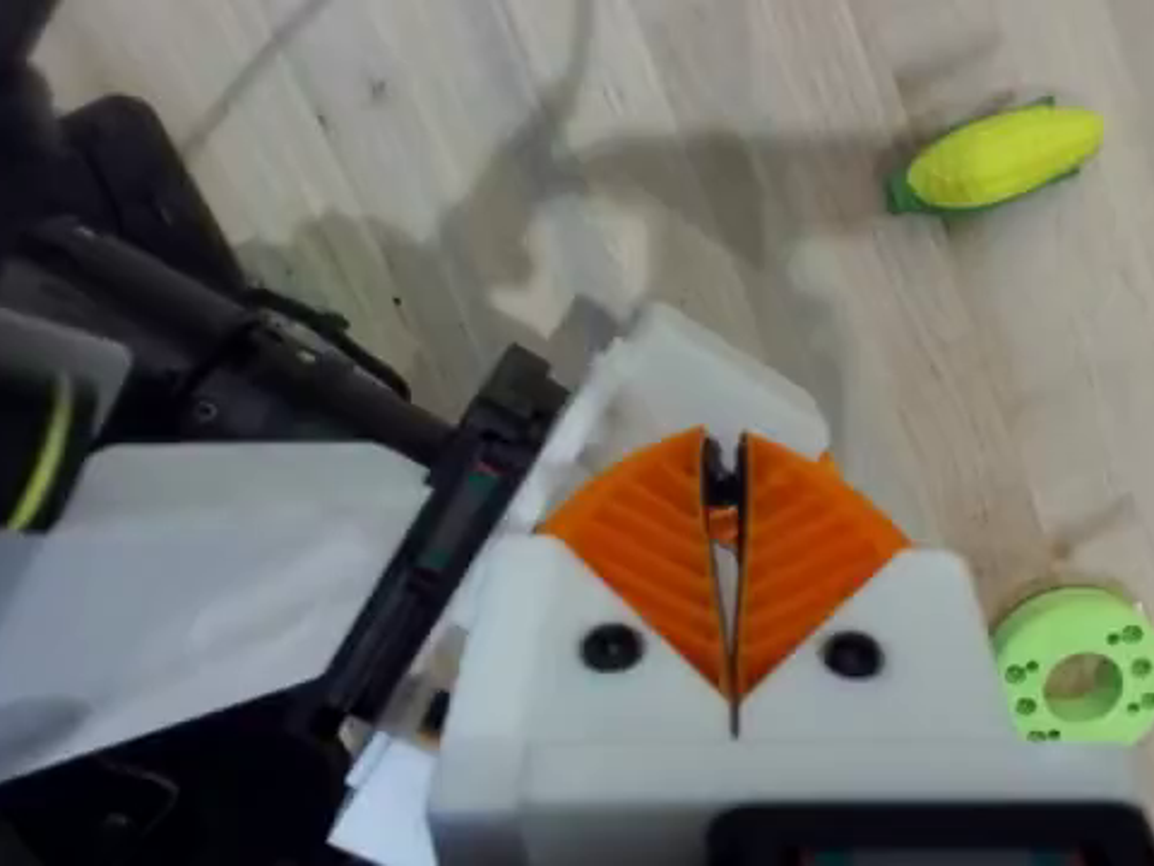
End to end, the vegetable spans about 9.1 centimeters.
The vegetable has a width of 3.6 centimeters.
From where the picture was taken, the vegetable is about 35.0 centimeters away.
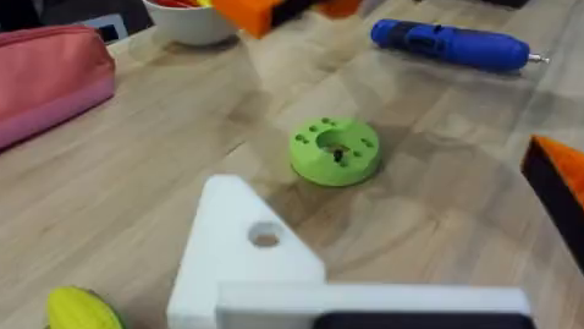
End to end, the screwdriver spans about 22.8 centimeters.
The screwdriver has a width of 4.5 centimeters.
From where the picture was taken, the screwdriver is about 57.3 centimeters away.
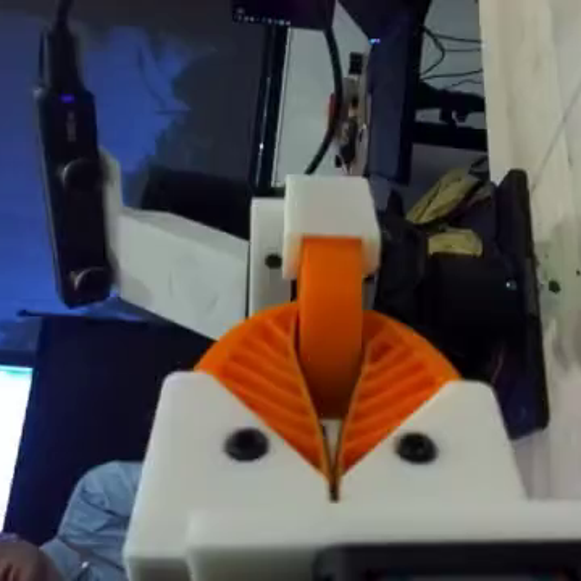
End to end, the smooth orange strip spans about 5.5 centimeters.
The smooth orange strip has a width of 2.0 centimeters.
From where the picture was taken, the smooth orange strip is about 17.6 centimeters away.
